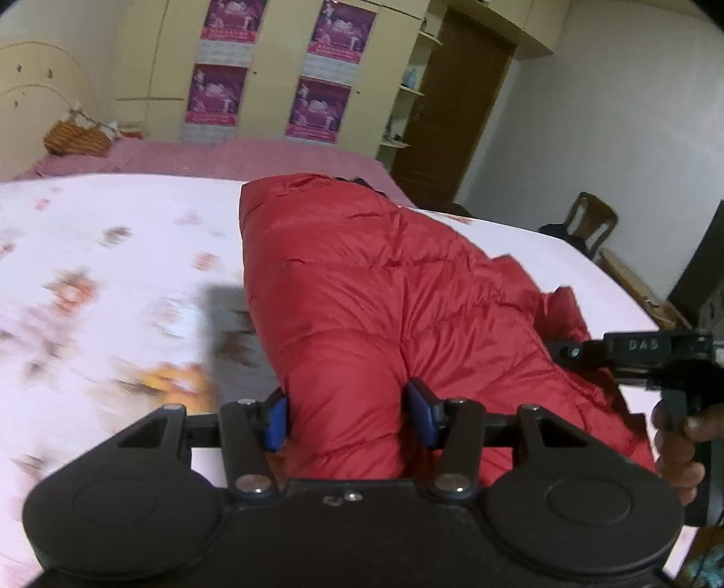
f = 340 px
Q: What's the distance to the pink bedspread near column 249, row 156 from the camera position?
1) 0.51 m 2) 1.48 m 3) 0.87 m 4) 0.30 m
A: 2
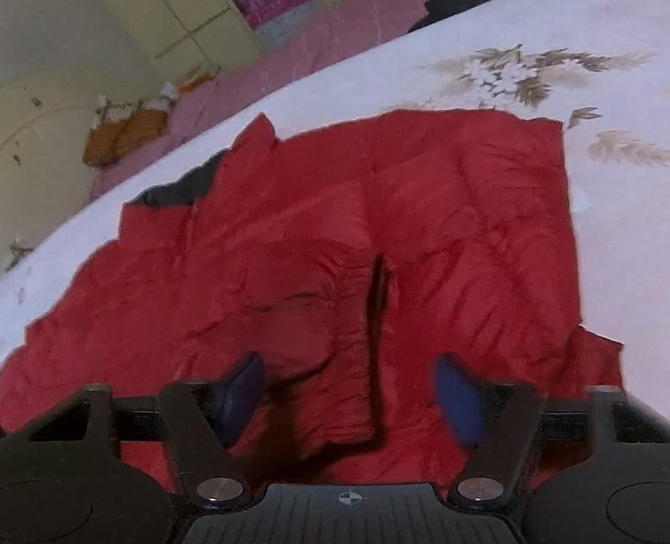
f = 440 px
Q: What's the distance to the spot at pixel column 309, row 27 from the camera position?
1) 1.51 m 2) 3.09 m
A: 1
